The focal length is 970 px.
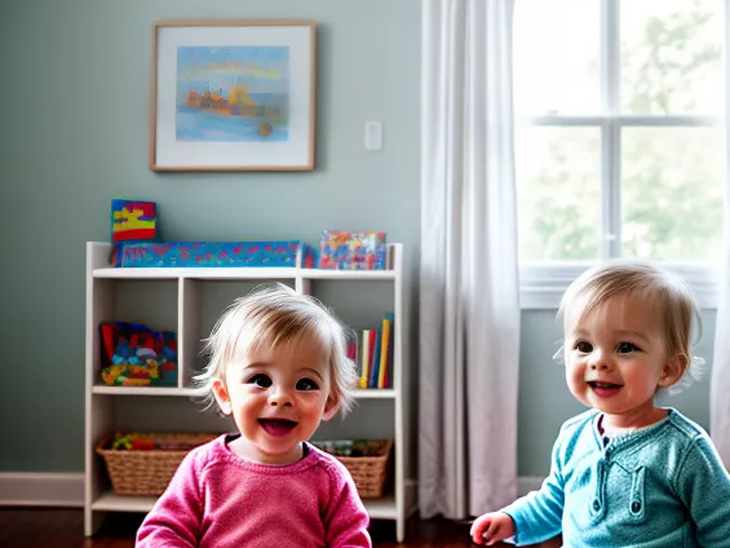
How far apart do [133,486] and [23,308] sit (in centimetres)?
79

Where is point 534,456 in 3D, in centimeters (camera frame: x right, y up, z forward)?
(58, -63, 329)

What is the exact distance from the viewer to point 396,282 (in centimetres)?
307

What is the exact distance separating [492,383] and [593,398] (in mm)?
1436

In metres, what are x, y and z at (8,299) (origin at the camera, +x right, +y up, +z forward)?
(-1.22, -0.09, 3.45)

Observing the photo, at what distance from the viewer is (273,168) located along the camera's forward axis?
11.0 feet

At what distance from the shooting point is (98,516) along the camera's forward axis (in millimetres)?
3126

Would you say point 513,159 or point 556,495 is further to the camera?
point 513,159

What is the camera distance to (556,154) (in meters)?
3.39

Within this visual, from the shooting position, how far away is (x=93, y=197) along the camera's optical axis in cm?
345

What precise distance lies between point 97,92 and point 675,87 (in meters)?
1.98

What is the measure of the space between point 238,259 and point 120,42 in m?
0.91

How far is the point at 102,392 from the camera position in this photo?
3106 mm

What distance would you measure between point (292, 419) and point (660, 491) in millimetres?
674

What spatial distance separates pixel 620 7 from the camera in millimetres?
3386

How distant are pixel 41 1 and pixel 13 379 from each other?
1.29 meters

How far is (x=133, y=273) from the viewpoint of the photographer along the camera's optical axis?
3.10m

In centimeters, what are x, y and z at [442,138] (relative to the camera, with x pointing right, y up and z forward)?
(26, 44, 322)

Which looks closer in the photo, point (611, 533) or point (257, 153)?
point (611, 533)

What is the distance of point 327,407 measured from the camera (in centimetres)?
179
